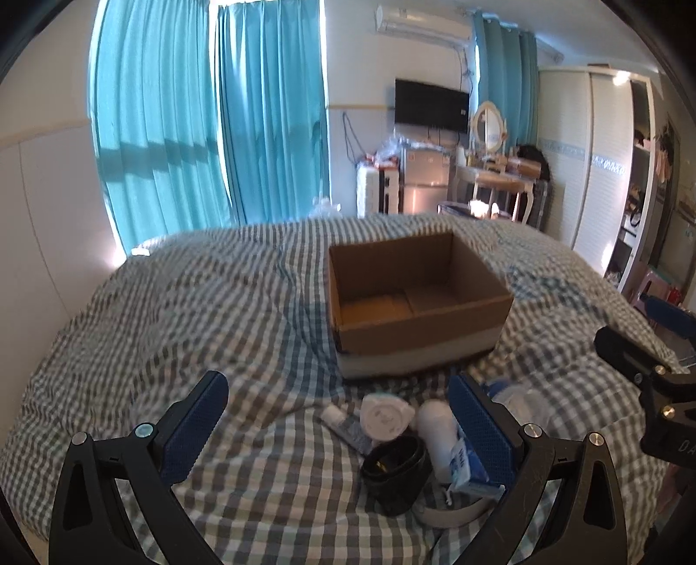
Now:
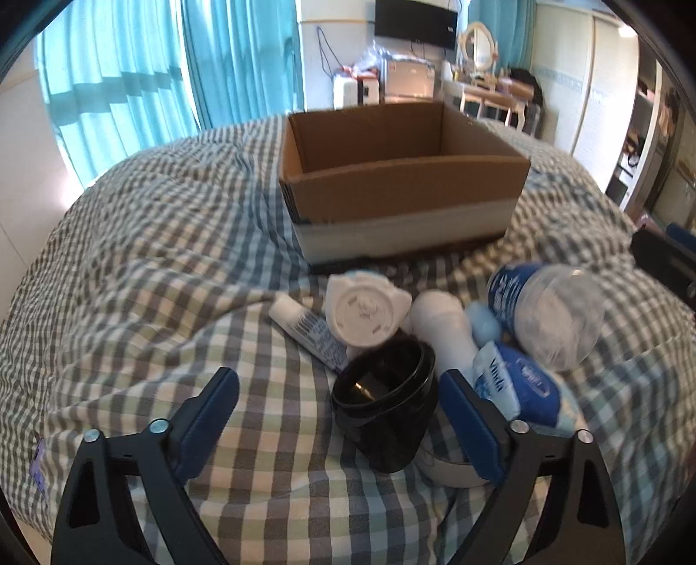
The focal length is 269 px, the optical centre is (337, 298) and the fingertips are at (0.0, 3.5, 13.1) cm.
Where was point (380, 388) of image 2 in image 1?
[392, 465]
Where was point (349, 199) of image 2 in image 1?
[378, 341]
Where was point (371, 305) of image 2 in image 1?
[389, 416]
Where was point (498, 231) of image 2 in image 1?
[488, 348]
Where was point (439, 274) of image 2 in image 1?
[439, 385]
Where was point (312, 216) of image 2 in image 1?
[351, 350]
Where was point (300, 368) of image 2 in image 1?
[341, 452]
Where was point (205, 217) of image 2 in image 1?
[260, 327]
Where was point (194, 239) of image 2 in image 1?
[255, 348]
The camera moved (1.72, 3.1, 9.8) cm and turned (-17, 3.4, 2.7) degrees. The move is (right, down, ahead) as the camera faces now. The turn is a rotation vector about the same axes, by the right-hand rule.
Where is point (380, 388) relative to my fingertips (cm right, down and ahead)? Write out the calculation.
In image 1: (392, 465)
Lens distortion: too large to triangulate
Depth by eye ≈ 14.2 cm
Right of the camera ≈ 2.4 cm
Down from the camera ≈ 5.0 cm
From the fingertips = (right, down, depth) − fingertips = (2.4, 5.0, 14.2) − (0.0, 3.5, 13.1) = (2.4, 1.5, 1.1) cm
Between the fingers? maybe
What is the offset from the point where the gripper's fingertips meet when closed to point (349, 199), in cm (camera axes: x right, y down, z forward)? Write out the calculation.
In image 1: (378, 341)
Lens distortion: too large to triangulate
Depth by eye ≈ 18.8 cm
Right of the camera ≈ 0.9 cm
Down from the camera ≈ -7.3 cm
From the fingertips = (right, down, depth) − fingertips = (0.9, -7.3, 18.8) − (0.0, 3.5, 13.1) = (0.9, -10.8, 5.7) cm
Between the fingers? no
